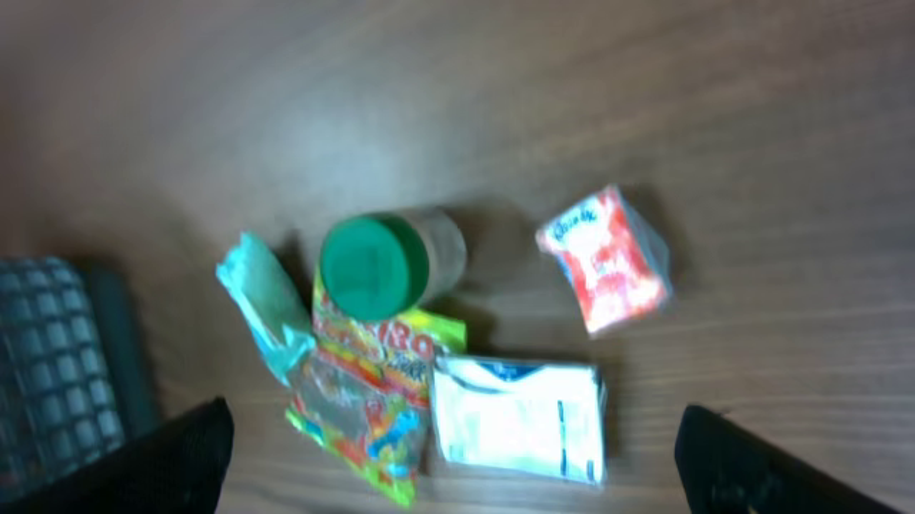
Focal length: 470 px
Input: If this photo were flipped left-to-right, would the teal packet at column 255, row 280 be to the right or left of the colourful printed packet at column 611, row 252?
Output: right
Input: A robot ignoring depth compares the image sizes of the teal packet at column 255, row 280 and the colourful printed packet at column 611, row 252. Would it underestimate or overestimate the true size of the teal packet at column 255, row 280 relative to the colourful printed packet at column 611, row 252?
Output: underestimate
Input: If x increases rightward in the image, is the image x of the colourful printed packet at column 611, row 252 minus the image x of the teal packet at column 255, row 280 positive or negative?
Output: positive
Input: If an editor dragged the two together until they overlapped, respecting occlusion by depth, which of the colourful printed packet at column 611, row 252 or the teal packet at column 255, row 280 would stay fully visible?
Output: the colourful printed packet
